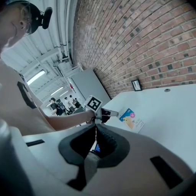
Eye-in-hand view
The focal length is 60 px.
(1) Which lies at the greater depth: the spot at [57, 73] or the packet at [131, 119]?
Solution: That's the spot at [57, 73].
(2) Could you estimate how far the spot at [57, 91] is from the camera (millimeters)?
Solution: Around 3712 millimeters.
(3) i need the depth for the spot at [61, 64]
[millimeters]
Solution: I'd estimate 1911 millimeters.
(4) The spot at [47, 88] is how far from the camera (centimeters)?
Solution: Looks like 321.4 centimeters.
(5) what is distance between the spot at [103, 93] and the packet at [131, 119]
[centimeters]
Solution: My estimate is 107.1 centimeters.
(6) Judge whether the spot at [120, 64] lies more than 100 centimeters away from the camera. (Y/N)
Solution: N
